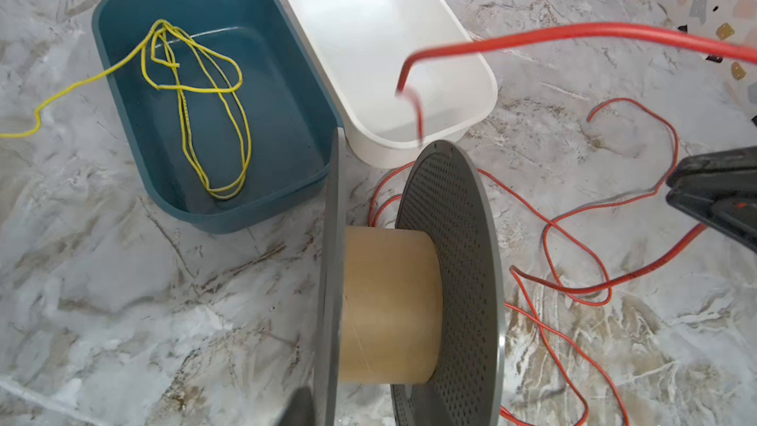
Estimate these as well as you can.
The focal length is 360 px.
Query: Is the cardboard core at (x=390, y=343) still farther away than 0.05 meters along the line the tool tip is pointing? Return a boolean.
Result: true
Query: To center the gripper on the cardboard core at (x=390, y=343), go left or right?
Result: I'd say right.
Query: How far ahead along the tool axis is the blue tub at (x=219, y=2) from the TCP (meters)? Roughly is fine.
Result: 0.38 meters along the approach axis.
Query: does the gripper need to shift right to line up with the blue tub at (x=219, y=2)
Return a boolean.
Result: false
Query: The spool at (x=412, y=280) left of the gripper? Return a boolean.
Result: false
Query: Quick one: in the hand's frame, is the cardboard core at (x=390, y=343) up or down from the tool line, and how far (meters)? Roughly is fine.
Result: It's 0.06 meters down in the gripper's frame.
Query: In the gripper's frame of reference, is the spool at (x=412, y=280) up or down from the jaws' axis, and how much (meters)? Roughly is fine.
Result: Move the gripper 0.03 meters down.
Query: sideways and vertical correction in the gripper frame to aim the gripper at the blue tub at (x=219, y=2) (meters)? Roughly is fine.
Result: Move 0.15 meters left and 0.10 meters up.
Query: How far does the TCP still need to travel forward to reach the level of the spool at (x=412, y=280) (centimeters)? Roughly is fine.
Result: That'd be 10 centimeters.
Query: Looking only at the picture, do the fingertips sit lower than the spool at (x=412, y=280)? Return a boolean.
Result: True.
